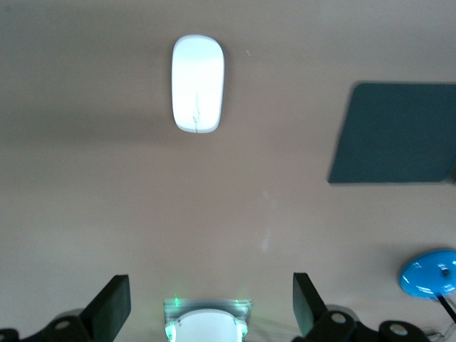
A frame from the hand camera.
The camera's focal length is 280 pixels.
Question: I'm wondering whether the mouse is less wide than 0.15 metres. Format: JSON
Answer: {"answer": true}

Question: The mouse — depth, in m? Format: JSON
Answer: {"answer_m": 0.316}

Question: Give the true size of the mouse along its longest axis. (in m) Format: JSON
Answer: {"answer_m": 0.119}

